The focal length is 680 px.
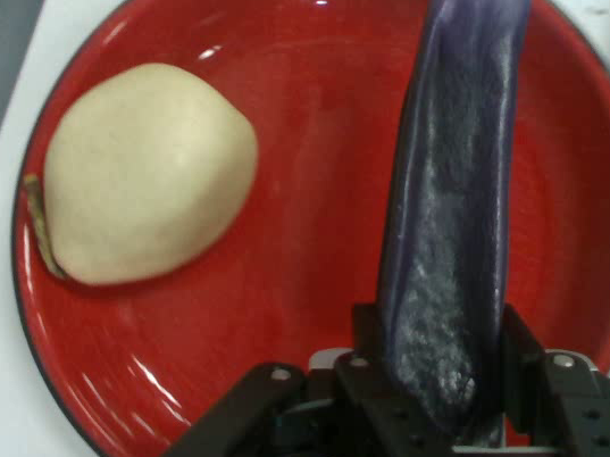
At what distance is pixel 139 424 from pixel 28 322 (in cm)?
5.8

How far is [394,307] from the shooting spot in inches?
6.71

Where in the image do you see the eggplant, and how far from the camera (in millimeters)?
(454, 229), 173 millimeters

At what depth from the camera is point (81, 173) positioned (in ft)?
0.803

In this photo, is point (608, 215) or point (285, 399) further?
point (608, 215)

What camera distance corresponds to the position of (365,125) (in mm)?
302

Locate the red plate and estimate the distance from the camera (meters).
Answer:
(318, 320), 0.291 meters

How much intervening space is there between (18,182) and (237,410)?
7.37 inches

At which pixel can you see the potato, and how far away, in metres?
(142, 177), 0.242 metres

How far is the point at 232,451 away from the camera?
0.356ft

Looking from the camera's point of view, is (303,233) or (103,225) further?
(303,233)

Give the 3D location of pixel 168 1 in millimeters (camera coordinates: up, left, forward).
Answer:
(96, 57, 291)

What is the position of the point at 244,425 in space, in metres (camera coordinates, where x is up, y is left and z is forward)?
(-0.033, 0.010, 0.115)

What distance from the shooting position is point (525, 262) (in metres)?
0.286

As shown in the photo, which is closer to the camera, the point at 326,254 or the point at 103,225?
the point at 103,225

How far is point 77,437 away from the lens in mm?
297

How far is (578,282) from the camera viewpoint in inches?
10.67

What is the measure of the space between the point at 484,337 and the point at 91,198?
147 millimetres

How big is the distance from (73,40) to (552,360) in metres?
0.268

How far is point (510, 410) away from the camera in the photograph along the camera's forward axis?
0.513 feet
